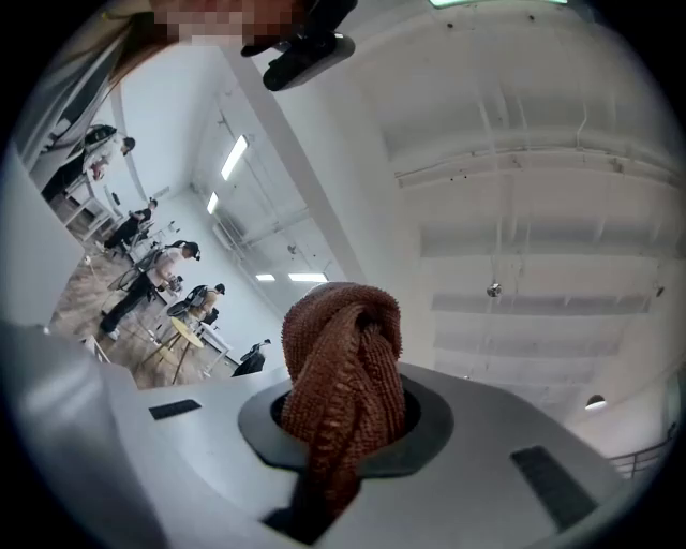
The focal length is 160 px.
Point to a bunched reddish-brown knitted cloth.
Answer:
(343,344)

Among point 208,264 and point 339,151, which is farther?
point 208,264

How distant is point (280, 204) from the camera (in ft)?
11.000

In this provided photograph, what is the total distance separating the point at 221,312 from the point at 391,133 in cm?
713.2

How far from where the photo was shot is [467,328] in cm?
319.1

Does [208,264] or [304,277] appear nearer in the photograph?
[304,277]

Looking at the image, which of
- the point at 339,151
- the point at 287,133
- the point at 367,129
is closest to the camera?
the point at 287,133

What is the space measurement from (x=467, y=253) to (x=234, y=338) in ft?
25.268

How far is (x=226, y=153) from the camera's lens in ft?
9.040

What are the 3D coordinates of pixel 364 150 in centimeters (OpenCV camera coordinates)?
(17.5, -125.2, 137.6)

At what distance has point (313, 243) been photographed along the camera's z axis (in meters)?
3.835

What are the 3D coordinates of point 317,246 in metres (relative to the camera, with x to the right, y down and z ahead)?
(-0.710, -0.727, 3.823)

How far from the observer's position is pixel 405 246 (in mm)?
2170

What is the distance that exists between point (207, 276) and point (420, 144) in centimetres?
696.5

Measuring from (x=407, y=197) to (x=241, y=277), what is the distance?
639.3 cm

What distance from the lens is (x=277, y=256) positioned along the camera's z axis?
5.186 meters

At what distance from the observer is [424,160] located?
5.275 feet

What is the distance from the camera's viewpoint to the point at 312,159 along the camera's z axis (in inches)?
37.01
